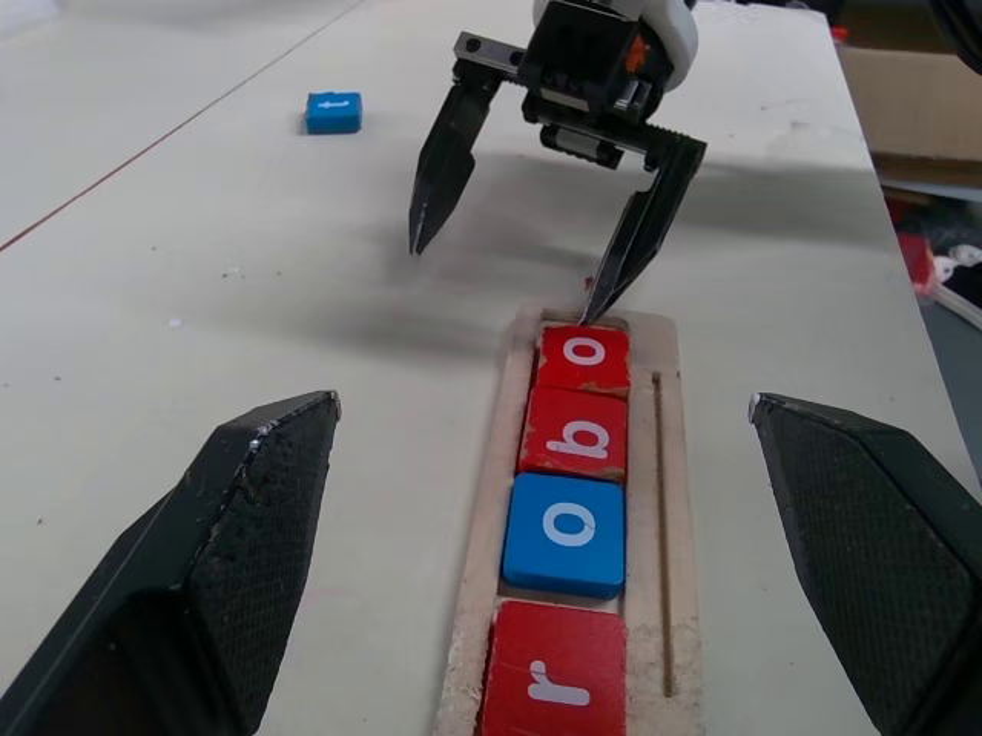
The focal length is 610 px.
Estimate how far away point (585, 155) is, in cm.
25.7
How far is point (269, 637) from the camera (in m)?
0.07
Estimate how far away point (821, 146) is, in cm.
35.1
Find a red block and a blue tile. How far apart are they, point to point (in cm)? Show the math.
Red block: pixel (557, 670), depth ≈ 13.5 cm
Blue tile: pixel (563, 543), depth ≈ 15.8 cm
Difference in the image plane ≈ 2.3 cm
Depth difference = 15.8 - 13.5 = 2.3 cm
Distance = √(difference in the image plane² + depth difference²) = √(2.3² + 2.3²) = 3.3 cm
